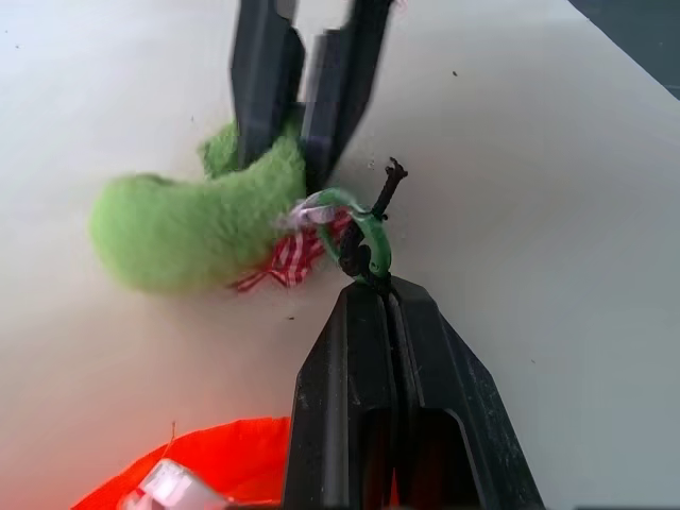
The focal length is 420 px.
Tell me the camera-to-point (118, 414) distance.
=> about 9.4cm
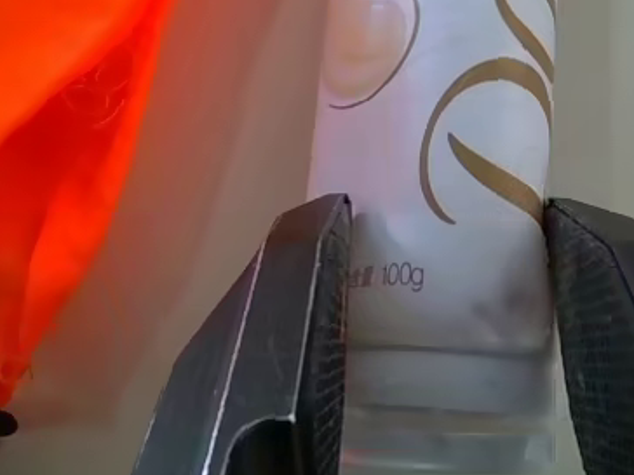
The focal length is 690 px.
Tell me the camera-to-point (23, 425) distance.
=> about 12.9cm
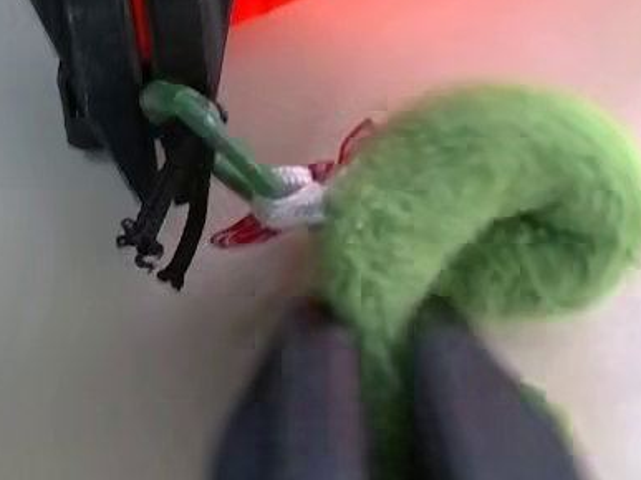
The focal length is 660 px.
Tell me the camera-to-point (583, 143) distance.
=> about 8.5cm
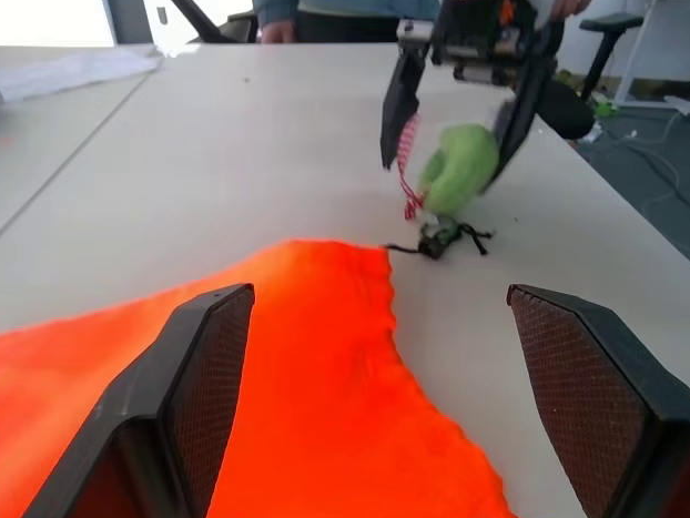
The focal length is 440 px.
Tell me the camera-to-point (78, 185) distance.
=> about 29.8cm
